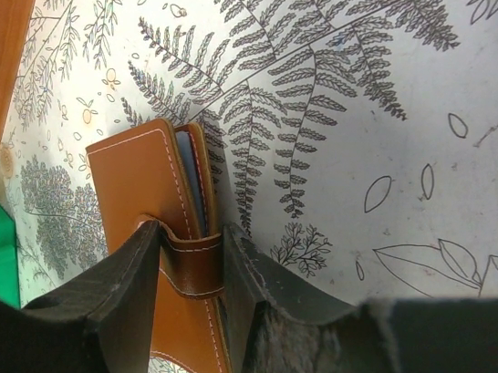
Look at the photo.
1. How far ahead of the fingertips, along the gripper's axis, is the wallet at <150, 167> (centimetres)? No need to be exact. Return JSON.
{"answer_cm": 2}
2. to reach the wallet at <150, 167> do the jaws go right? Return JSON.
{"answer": false}
